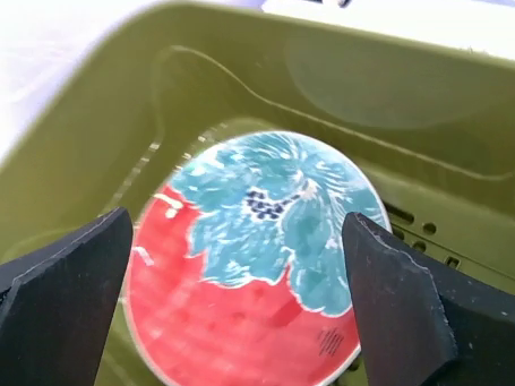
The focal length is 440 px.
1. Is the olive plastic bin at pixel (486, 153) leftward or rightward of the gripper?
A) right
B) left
A) right
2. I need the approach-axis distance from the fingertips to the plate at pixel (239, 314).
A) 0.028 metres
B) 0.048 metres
B) 0.048 metres
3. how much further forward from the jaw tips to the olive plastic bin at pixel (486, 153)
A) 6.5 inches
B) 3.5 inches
B) 3.5 inches
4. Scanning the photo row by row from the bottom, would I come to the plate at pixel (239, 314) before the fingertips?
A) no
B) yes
B) yes
